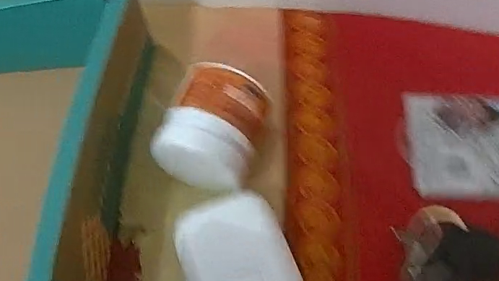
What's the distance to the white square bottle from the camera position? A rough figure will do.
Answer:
171mm
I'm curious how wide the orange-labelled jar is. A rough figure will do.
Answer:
41mm
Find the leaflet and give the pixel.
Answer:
(x=489, y=144)
